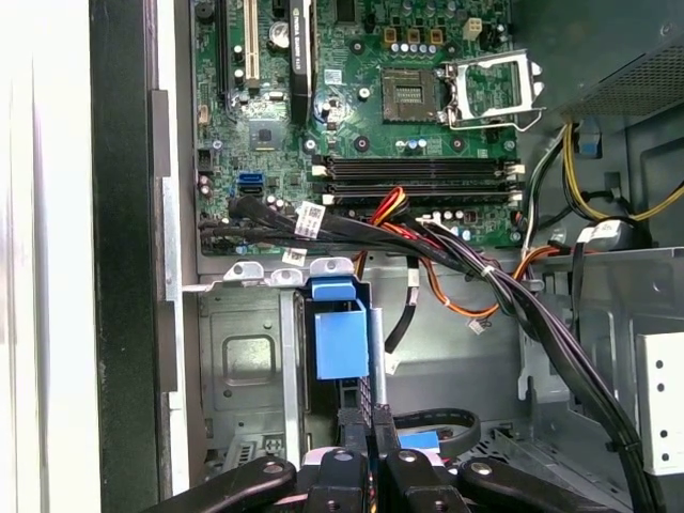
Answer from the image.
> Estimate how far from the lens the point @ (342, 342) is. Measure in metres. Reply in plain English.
Roughly 0.167 metres from the viewpoint.
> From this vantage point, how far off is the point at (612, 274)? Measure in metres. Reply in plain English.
Estimated at 0.241 metres.
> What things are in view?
A green circuit board, memory slots, an open processor socket, cables, blue parts, a metal case and a black gripper.
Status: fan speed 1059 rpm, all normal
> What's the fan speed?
1059 rpm
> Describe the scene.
The inside of an open computer case is seen from above, with a green circuit board at the top and a bundle of dark cables running across the middle. Black gripper fingers reach in from the bottom edge, near a bright blue part. The metal interior of the case is grey, and there is a bright white area along the left edge.
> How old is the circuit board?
The photo can't tell me that.
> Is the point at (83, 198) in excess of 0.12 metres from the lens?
yes
